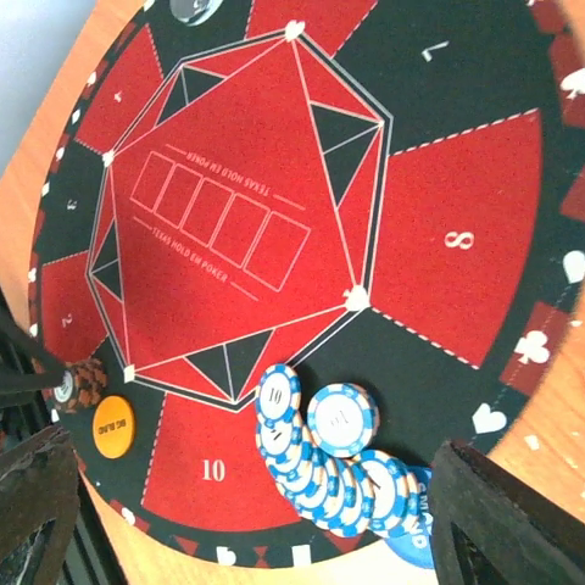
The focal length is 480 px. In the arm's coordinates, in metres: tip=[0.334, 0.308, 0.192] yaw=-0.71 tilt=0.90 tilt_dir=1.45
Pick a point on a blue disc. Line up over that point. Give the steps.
Blue disc: pixel (416, 536)
Going straight down, the gripper lands at: (467, 419)
Offset right in the image ~ -0.028 m
Offset up in the image ~ -0.057 m
Image right, in the arm's axes = (cos(yaw), sin(yaw)) = (cos(-0.71), sin(-0.71)) = (0.758, -0.652)
Image up, in the arm's axes = (-sin(yaw), cos(yaw)) = (0.652, 0.758)
Move = offset right * image right + offset up * image up = -0.028 * (0.758, -0.652) + (-0.057) * (0.652, 0.758) = (-0.058, -0.025) m
Target = tip + move = (0.334, 0.308) + (-0.058, -0.025) = (0.276, 0.283) m
Length of the move = sqrt((-0.058)**2 + (-0.025)**2) = 0.063 m
Lined up before moving (within 0.02 m)? 0.063 >= 0.02, so no
